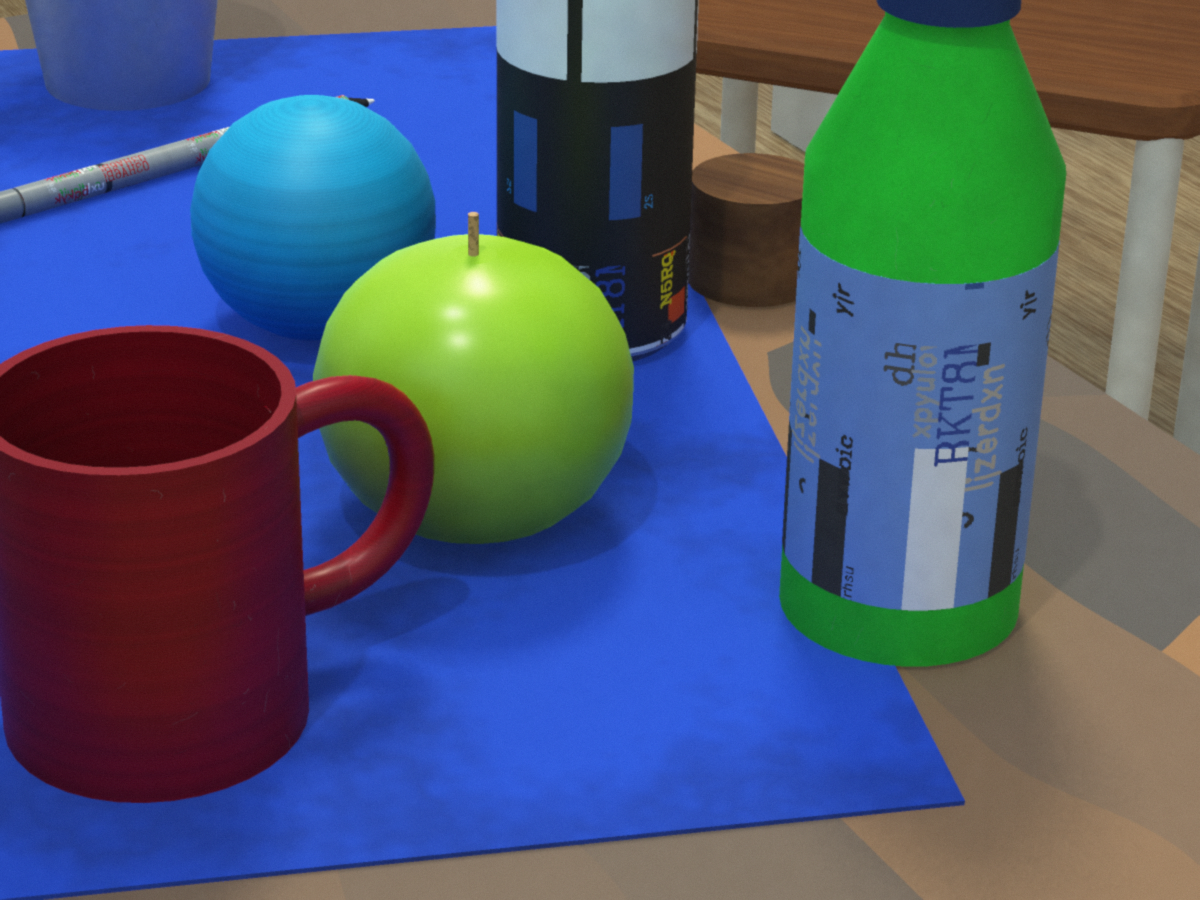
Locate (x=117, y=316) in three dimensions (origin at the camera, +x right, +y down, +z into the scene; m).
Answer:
(-0.135, -0.037, 0.760)

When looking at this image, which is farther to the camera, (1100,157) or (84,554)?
(1100,157)

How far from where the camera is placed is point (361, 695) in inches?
23.48

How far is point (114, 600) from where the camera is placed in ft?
1.760

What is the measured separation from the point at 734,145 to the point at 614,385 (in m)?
1.510

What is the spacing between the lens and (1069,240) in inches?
99.05

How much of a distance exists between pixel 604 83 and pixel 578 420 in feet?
0.374

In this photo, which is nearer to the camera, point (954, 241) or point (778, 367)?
point (954, 241)

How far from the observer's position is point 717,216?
0.763 m

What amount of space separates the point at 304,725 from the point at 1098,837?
17.0 centimetres

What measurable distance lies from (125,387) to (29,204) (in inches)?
9.78

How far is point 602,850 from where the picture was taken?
0.551m

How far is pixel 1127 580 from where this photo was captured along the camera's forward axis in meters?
0.647

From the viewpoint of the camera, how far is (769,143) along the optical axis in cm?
271.0

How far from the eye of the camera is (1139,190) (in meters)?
1.612

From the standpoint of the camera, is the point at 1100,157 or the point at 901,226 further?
the point at 1100,157

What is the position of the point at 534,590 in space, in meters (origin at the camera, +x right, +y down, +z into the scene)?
(-0.015, 0.033, 0.636)

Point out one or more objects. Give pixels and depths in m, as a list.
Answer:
- mug (172,555): 0.534 m
- ball (305,209): 0.706 m
